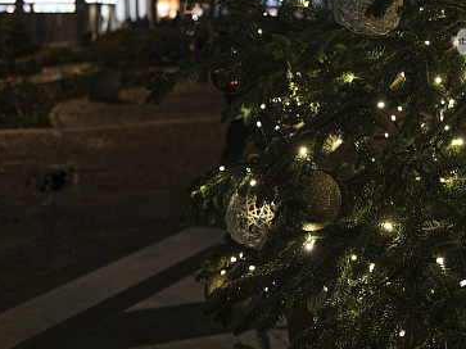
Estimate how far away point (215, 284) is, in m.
4.145
